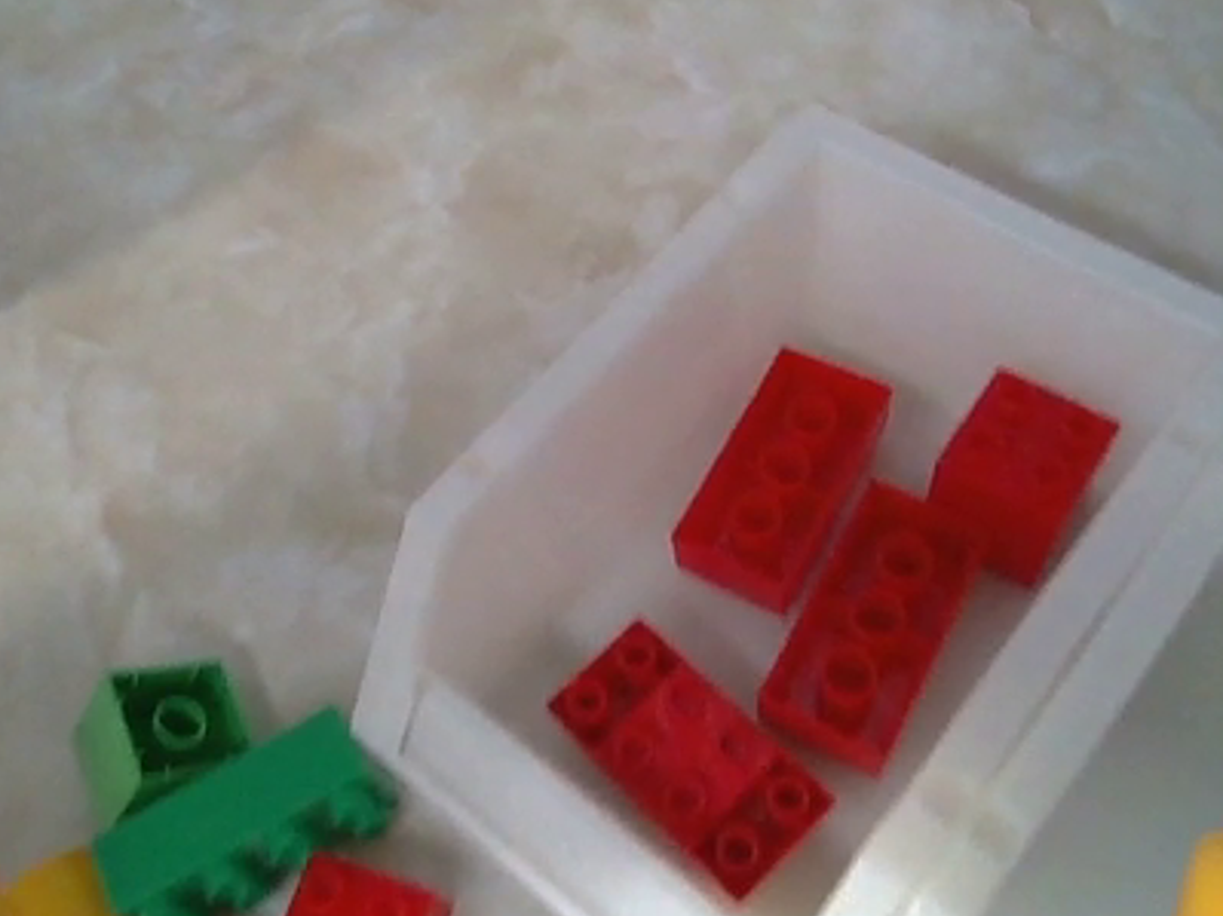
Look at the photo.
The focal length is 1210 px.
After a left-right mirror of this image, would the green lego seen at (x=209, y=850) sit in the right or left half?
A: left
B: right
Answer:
B
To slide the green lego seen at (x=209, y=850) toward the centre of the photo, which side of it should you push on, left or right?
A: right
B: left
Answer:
B
